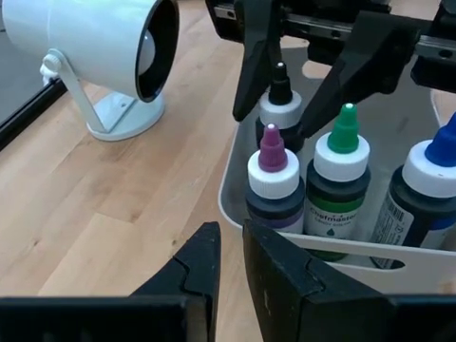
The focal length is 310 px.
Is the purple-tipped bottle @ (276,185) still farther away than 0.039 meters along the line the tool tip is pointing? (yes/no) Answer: yes
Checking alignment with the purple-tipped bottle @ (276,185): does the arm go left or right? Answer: Right!
